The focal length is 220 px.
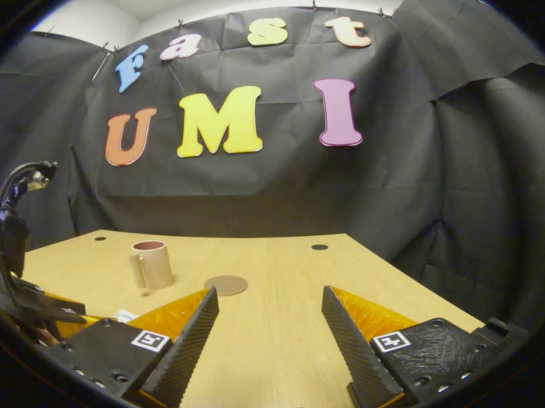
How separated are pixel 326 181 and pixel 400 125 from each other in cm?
39.6

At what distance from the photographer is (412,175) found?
0.664 m

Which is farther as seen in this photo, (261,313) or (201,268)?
(201,268)

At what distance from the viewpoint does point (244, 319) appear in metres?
0.311

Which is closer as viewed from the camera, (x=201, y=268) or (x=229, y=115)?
(x=201, y=268)

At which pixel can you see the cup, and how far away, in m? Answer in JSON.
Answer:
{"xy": [152, 264], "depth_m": 0.374}

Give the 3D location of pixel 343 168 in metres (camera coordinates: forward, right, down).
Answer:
(0.726, 0.256, -0.143)

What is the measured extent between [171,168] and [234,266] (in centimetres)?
53.8

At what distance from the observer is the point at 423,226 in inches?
26.22

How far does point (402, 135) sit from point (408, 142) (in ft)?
0.122

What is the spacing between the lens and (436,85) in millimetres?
547

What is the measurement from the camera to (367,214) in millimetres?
740

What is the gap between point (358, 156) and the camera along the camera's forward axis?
707mm

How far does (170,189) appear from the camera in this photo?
31.44 inches

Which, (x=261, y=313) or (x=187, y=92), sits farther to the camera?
(x=187, y=92)

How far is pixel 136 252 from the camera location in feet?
1.194

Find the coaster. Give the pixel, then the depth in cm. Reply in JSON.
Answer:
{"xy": [225, 284], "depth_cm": 44.1}

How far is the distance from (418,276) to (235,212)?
0.832m

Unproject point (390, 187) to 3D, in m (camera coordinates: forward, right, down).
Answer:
(0.698, 0.433, -0.064)
